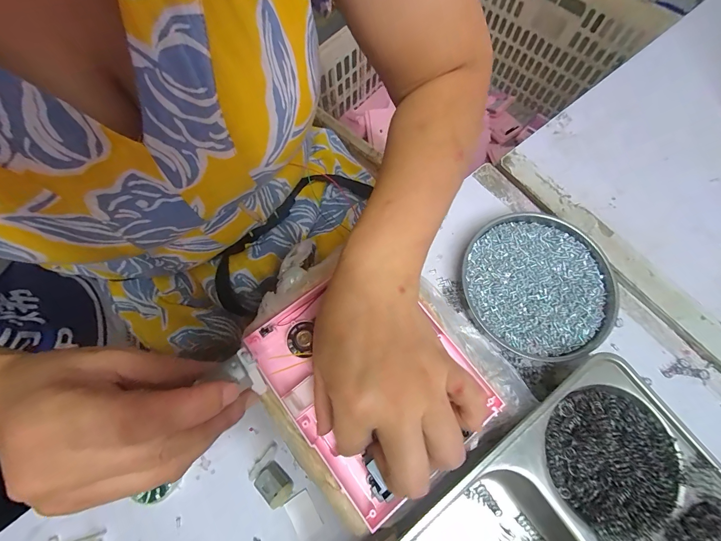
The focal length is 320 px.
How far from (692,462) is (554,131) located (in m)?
0.324

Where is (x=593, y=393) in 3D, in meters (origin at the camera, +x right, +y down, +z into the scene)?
(0.181, 0.096, 0.251)

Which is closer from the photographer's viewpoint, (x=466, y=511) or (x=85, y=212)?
(x=85, y=212)

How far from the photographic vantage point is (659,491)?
228 mm

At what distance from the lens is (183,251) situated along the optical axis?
0.294 meters

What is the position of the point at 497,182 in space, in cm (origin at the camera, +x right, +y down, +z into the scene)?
(15.0, -9.6, 35.3)

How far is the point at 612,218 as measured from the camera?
0.330m

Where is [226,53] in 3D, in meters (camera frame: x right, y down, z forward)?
(-0.071, -0.115, 0.171)

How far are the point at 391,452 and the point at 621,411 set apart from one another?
196mm

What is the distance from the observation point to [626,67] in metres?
0.381

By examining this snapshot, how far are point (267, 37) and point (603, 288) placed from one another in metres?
0.333

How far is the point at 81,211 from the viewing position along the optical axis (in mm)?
176

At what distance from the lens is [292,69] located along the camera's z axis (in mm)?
204

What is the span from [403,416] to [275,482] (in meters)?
0.142

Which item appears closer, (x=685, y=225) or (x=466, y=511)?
(x=466, y=511)

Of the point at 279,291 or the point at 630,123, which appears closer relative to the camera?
the point at 279,291

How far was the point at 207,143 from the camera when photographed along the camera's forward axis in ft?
0.629

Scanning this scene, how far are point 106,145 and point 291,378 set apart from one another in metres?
0.189

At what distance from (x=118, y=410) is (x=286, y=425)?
12.8 cm

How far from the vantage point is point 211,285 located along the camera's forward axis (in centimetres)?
33.9

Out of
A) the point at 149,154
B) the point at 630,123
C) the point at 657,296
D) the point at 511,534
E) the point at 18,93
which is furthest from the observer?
the point at 630,123

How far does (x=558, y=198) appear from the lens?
0.337m

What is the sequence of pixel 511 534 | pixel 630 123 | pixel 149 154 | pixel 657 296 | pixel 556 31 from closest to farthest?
1. pixel 149 154
2. pixel 511 534
3. pixel 657 296
4. pixel 630 123
5. pixel 556 31
